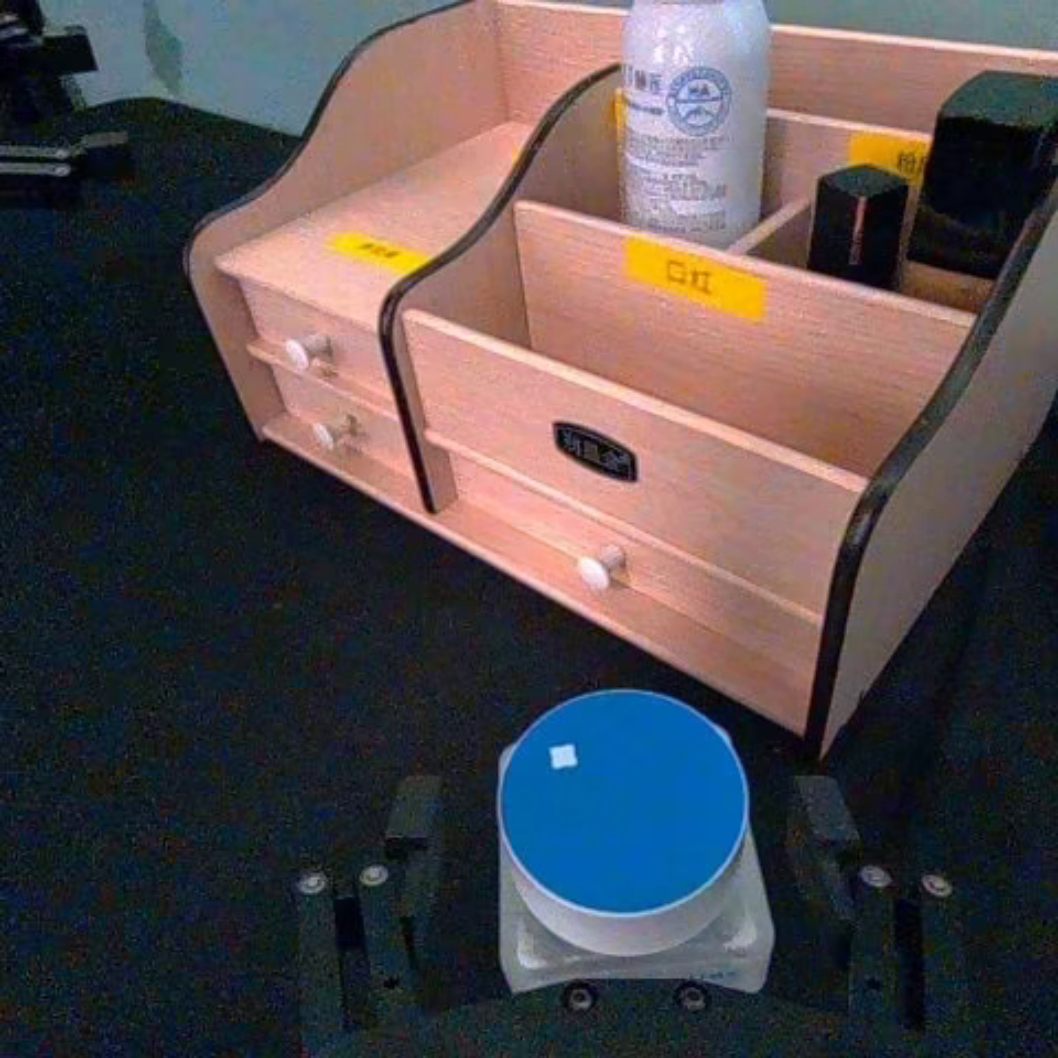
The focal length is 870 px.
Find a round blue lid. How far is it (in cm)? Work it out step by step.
Position in the image: (622, 792)
Endpoints: (499, 802), (746, 802)
Span in the image = 746 - 499 = 247 px
Actual span ~ 5.2 cm
Distance from the camera = focal length * actual span / span in the image = 870 * 5.2 / 247 = 18.3 cm
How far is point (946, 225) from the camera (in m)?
0.229
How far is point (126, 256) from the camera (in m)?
0.549
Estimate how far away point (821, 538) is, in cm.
21.4
